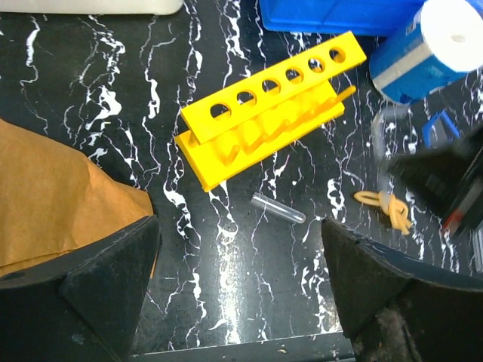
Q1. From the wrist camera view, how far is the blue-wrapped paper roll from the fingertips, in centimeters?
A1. 37.0 cm.

